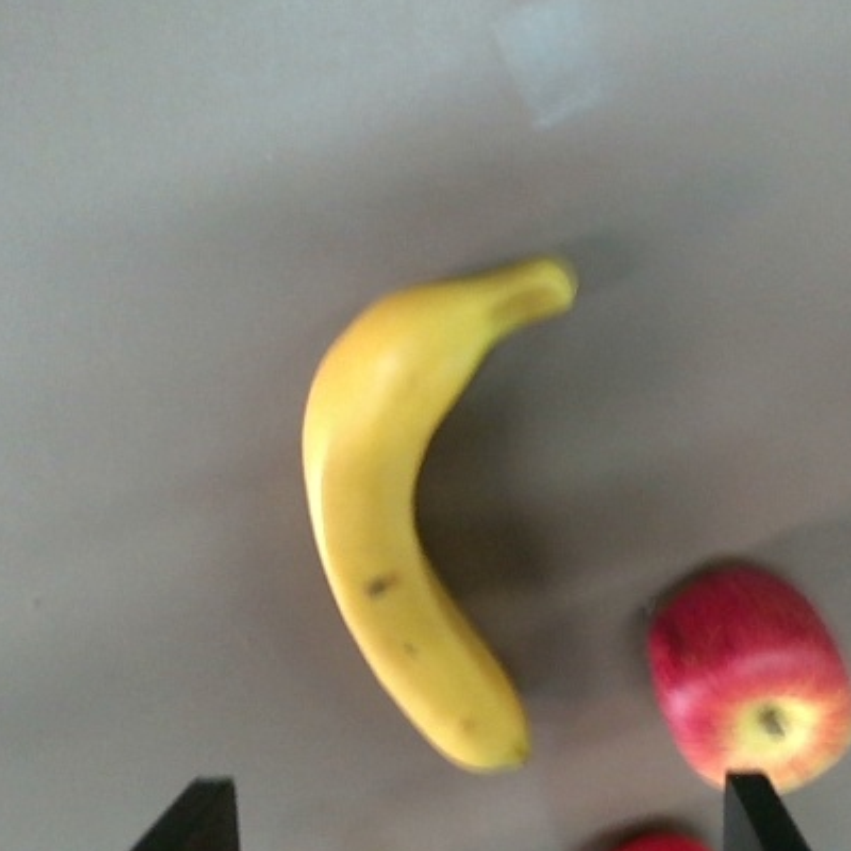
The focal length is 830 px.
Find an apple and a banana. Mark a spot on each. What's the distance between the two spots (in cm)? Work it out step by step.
Apple: pixel (756, 694), depth ≈ 25.8 cm
Banana: pixel (401, 364), depth ≈ 23.0 cm
Difference in the image plane ≈ 14.6 cm
Depth difference = 25.8 - 23.0 = 2.8 cm
Distance = √(difference in the image plane² + depth difference²) = √(14.6² + 2.8²) = 14.9 cm
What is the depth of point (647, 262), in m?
0.255
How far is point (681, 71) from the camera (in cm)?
23.1
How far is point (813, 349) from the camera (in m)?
0.272
